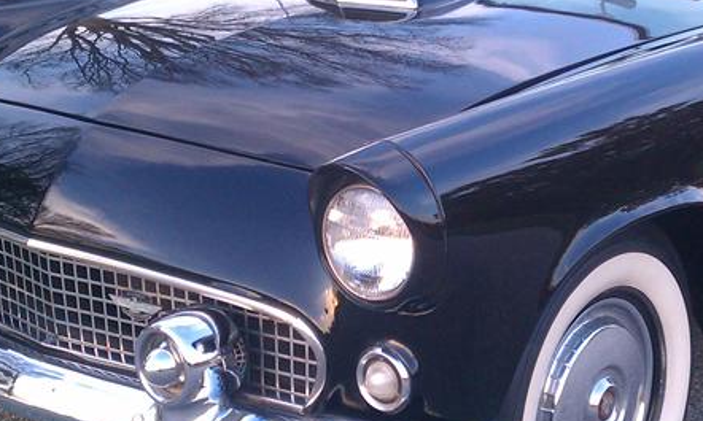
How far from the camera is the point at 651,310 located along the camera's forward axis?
2.99 metres

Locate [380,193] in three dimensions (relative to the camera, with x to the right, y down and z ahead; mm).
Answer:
(49, -29, 2470)

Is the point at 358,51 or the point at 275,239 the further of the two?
the point at 358,51

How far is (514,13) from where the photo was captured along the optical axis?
3.36 meters

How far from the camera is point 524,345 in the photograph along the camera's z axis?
2.62m

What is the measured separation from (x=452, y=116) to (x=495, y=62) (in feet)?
1.20

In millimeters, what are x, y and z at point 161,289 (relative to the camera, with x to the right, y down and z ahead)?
(-343, 144, 2757)

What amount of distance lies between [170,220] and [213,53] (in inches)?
22.5

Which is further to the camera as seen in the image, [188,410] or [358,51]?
[358,51]

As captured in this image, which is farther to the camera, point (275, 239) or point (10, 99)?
point (10, 99)

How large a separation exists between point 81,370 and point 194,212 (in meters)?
0.40

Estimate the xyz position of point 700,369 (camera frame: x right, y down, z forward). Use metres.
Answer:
(0.95, 0.43, 3.99)

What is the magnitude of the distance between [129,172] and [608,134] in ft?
2.94

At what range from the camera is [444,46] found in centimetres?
312

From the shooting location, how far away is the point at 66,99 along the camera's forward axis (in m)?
3.08

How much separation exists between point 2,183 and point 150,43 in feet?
1.64

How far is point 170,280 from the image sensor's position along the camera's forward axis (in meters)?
2.69

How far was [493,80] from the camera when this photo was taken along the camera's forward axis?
2.91 m

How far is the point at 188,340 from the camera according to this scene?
2.60 m

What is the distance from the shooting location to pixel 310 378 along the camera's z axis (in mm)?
2617

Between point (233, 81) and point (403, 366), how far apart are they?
0.77 m
